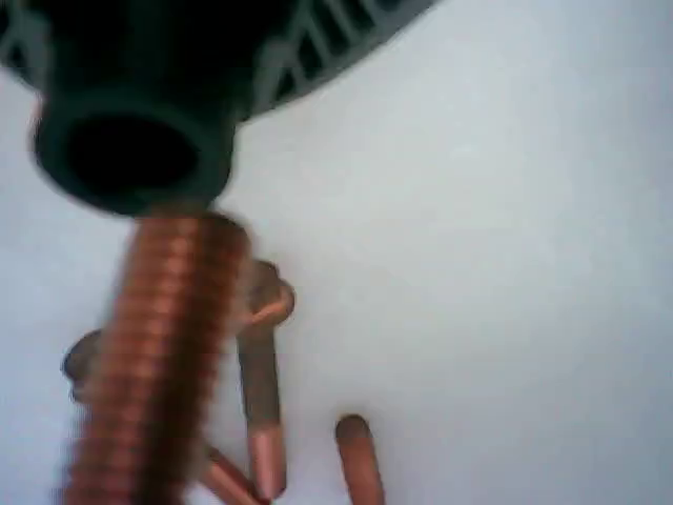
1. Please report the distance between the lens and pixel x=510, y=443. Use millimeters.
200 millimeters
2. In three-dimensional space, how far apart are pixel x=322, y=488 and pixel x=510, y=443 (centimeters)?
8.0 centimeters
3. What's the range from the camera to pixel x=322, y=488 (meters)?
0.191 meters
